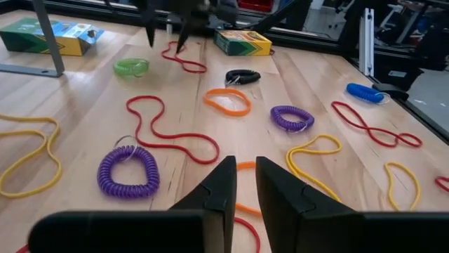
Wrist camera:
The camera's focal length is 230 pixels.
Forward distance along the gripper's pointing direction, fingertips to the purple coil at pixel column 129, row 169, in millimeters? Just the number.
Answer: 69
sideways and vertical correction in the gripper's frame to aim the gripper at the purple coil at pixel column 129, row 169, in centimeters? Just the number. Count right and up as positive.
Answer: [-9.1, -4.1]
